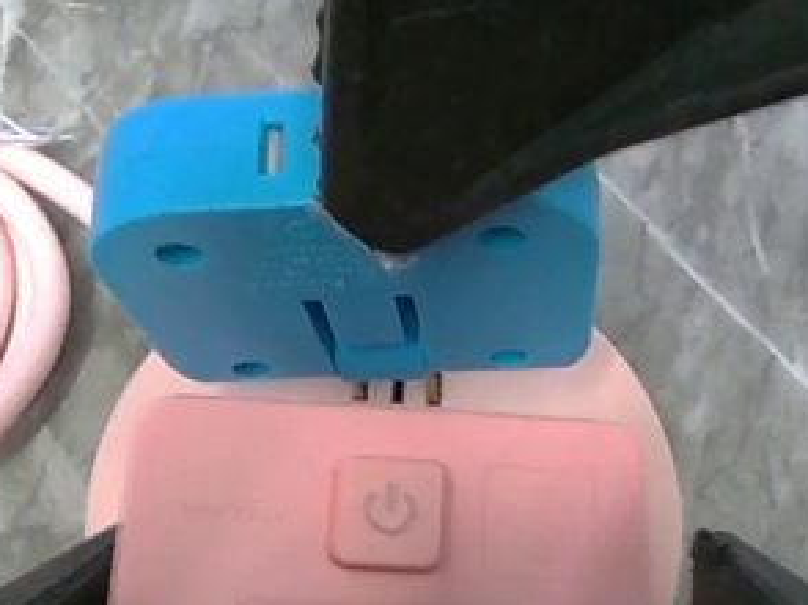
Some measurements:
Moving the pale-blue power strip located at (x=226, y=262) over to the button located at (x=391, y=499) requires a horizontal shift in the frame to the right.
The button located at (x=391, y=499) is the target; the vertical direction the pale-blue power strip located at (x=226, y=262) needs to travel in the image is down.
